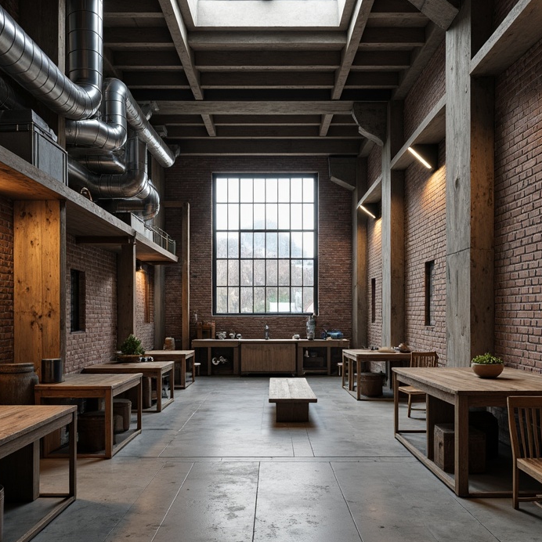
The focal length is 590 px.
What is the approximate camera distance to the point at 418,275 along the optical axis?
1077 cm

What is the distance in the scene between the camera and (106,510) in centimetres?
455

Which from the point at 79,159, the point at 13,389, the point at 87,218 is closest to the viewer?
the point at 13,389

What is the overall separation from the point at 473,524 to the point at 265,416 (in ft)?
15.3

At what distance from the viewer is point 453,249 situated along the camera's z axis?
7.49m

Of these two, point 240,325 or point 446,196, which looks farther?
point 240,325

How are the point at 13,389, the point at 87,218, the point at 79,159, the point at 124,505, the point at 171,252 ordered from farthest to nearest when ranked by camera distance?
the point at 171,252
the point at 79,159
the point at 87,218
the point at 13,389
the point at 124,505

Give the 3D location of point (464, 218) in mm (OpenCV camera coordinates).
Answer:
(2306, -632, 7163)

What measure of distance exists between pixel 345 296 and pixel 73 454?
1173 centimetres

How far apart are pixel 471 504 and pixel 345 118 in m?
10.1

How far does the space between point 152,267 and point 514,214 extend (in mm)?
9813

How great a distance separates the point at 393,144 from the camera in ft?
38.3

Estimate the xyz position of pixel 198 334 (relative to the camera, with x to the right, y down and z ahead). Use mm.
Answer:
(-1863, 1637, 15174)

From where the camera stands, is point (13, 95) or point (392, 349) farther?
point (392, 349)

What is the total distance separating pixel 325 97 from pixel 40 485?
30.6 feet

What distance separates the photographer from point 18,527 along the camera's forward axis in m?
4.13

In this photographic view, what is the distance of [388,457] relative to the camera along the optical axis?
20.5ft

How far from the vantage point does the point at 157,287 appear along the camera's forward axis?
1489 cm

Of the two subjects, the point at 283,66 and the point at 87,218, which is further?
the point at 283,66

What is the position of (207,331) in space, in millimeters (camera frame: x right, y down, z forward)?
(-1643, 1577, 15383)

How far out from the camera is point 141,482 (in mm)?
5263

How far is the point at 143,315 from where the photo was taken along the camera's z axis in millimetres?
13670

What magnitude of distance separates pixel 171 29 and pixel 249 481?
21.9 feet
